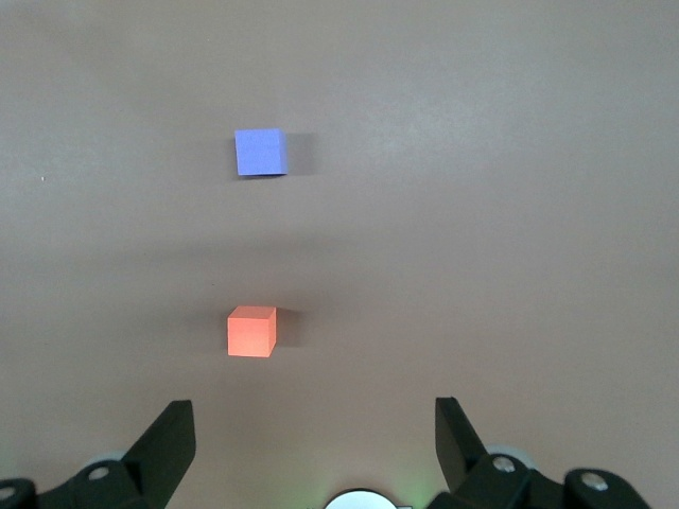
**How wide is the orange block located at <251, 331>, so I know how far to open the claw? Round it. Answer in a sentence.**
For the orange block located at <251, 331>, the width is 0.08 meters.

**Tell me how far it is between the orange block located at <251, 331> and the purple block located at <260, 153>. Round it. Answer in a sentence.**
Going straight from the orange block located at <251, 331> to the purple block located at <260, 153> covers 0.26 meters.

